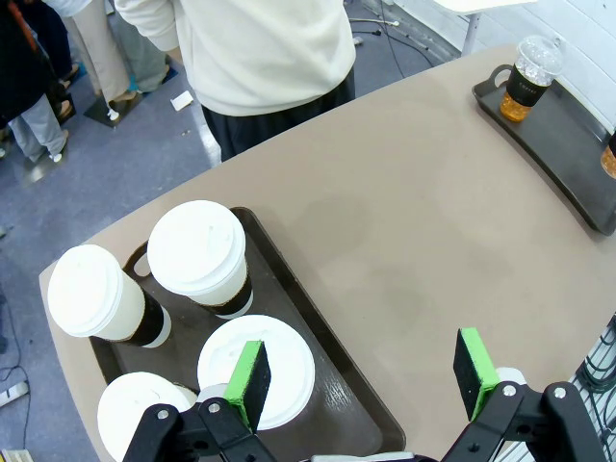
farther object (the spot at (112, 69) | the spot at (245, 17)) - The spot at (112, 69).
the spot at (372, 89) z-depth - 71.3 in.
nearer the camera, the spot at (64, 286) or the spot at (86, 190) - The spot at (64, 286).
